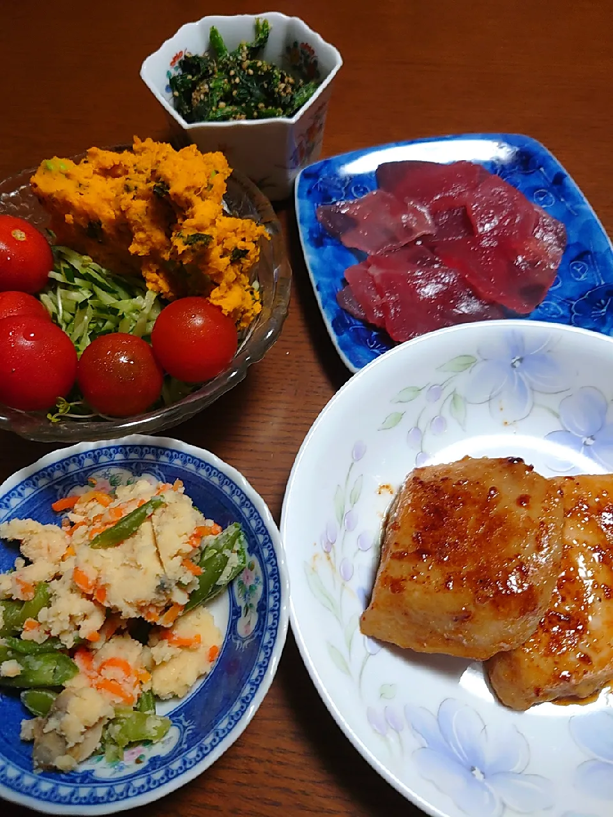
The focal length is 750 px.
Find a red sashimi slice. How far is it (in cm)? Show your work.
Location: (423, 295)
Opposite edges: (368, 272), (502, 316)
Apparent span = sqrt((502 - 368)^2 + (316 - 272)^2) = 141 px
True span ≈ 6.8 cm
Distance = focal length * true span / apparent span = 750 * 6.8 / 141 = 36.2 cm
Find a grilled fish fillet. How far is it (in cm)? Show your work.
Location: (467, 559)
Opposite edges: (403, 645), (532, 469)
Apparent span = sqrt((532 - 403)^2 + (645 - 469)^2) = 218 px
True span ≈ 8.2 cm
Distance = focal length * true span / apparent span = 750 * 8.2 / 218 = 28.2 cm
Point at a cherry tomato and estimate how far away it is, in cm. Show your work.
Location: (194, 339)
Opposite edges: (158, 315), (228, 362)
Apparent span = sqrt((228 - 158)^2 + (362 - 315)^2) = 84 px
True span ≈ 3.4 cm
Distance = focal length * true span / apparent span = 750 * 3.4 / 84 = 30.4 cm
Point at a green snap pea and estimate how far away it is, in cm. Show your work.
Location: (219, 565)
Opposite edges: (186, 612), (240, 527)
Apparent span = sqrt((240 - 186)^2 + (612 - 527)^2) = 101 px
True span ≈ 3.7 cm
Distance = focal length * true span / apparent span = 750 * 3.7 / 101 = 27.5 cm
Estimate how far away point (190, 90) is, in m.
0.375
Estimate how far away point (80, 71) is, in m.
0.465
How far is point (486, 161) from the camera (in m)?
0.420
